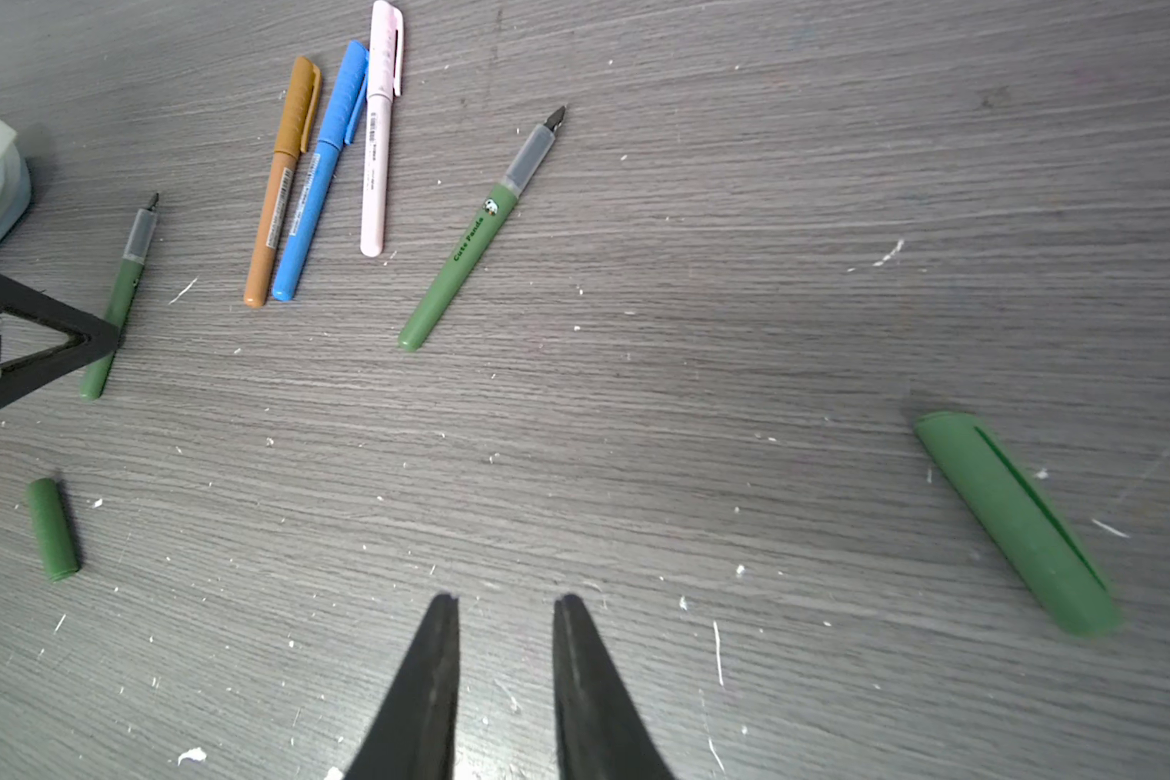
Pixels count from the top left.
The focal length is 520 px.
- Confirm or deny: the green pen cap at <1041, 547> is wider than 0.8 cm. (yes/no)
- yes
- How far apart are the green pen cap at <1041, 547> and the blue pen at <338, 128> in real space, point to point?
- 31.6 cm
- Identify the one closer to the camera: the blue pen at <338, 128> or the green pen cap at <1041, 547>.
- the green pen cap
